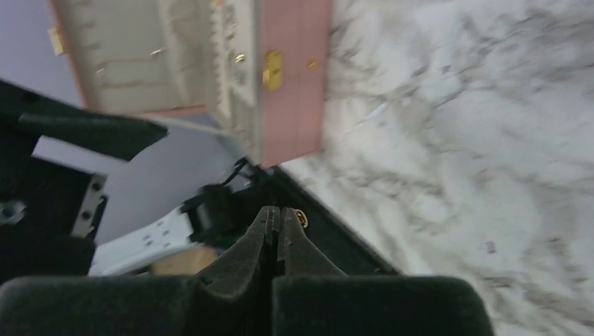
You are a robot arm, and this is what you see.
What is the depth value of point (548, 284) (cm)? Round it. Around 23 centimeters.
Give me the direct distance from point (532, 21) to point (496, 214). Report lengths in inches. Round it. Around 5 inches.
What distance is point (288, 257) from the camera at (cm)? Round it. Around 9 centimeters.
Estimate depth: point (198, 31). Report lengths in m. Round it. Around 0.45 meters.
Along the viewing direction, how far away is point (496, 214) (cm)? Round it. Around 25 centimeters.
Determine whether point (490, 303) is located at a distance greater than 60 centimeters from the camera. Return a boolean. False
